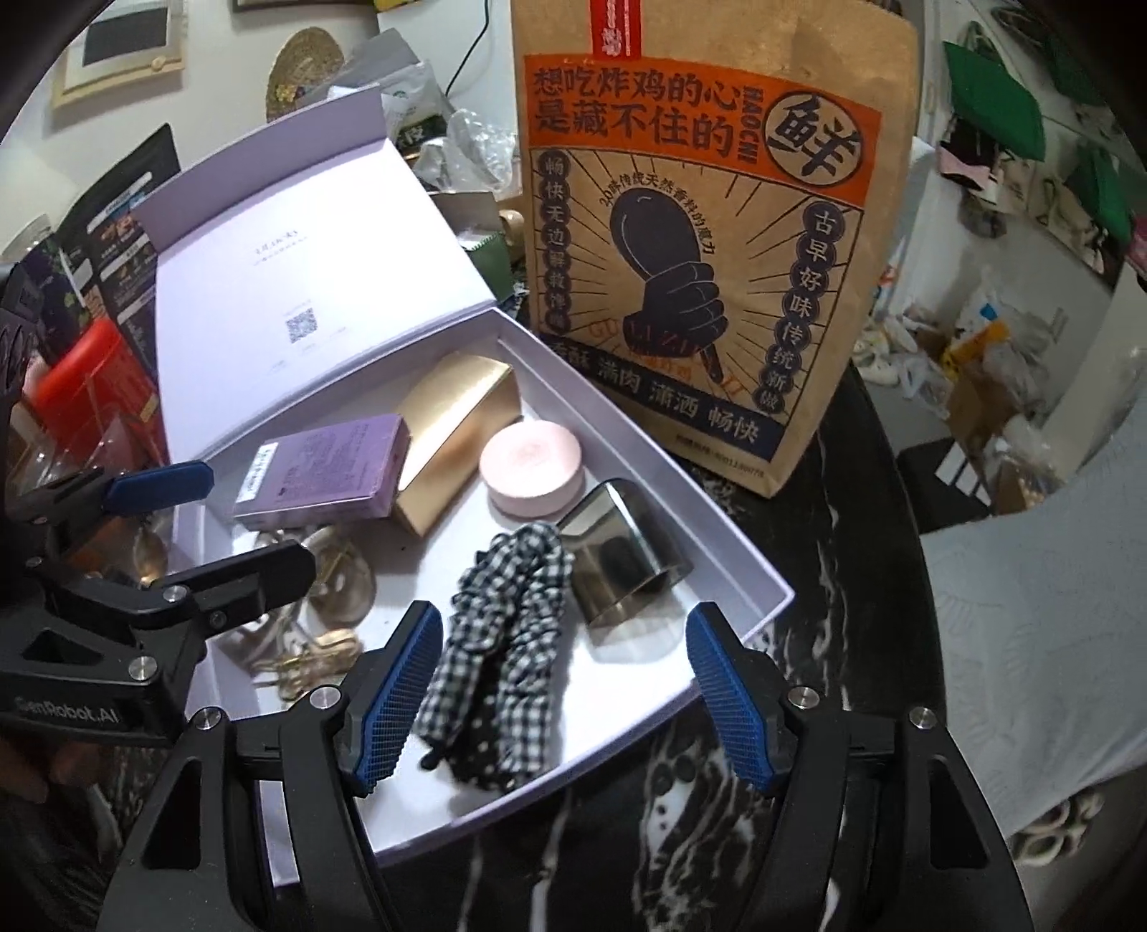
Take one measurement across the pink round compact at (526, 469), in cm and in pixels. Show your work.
Physical size ~ 5.1 cm
Edges: (479, 469), (585, 469)
Apparent size = 585 - 479 = 106 px
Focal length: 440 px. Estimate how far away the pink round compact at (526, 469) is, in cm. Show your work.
Depth = focal length * physical size / apparent size = 440 * 5.1 / 106 = 21.2 cm
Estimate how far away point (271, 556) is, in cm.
10.1
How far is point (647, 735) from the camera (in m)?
0.154
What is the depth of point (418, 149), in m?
0.398
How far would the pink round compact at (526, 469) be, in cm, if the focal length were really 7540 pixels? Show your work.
Depth = focal length * physical size / apparent size = 7540 * 5.1 / 106 = 362.8 cm
